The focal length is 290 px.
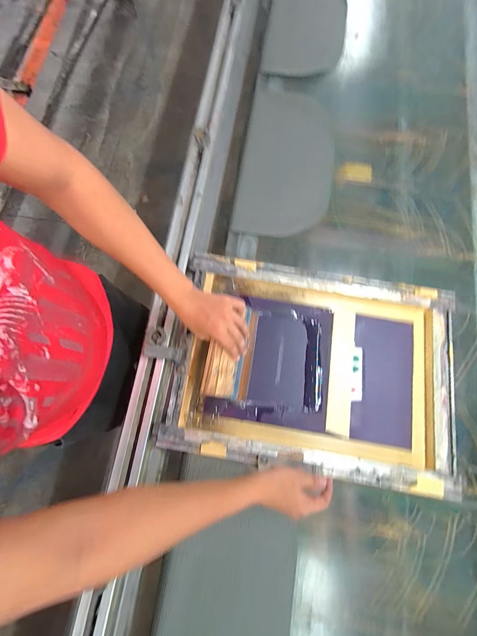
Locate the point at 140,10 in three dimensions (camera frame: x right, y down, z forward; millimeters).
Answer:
(-584, -1834, 1714)

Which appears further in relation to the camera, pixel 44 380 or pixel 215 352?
pixel 215 352

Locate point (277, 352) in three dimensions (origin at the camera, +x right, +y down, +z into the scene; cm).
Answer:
(8.4, 7.3, 61.4)

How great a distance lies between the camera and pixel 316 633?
0.484 meters

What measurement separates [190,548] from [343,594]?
65.4cm

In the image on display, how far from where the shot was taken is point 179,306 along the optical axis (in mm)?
475

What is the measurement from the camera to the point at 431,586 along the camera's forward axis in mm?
492

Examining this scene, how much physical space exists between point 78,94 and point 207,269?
177.0 cm

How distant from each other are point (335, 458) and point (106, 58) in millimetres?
2337

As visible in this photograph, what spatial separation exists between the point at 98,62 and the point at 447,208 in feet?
6.841

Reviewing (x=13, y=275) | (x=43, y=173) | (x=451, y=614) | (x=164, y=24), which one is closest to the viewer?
(x=13, y=275)

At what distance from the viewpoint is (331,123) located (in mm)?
748

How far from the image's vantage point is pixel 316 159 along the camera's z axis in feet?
2.394

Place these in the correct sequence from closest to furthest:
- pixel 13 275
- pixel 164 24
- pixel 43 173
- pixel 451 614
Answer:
1. pixel 13 275
2. pixel 43 173
3. pixel 451 614
4. pixel 164 24

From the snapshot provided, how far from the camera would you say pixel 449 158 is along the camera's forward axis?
711mm

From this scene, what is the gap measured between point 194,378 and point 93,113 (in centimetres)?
178.8

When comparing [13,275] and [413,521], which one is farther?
[413,521]

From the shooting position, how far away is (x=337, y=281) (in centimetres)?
62.2

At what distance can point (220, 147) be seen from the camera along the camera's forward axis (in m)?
0.726

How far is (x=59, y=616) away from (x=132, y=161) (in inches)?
91.86

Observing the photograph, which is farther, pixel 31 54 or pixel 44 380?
pixel 31 54

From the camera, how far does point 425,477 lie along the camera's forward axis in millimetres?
517

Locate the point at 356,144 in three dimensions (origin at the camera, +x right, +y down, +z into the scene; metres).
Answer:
(0.302, -0.444, 0.734)
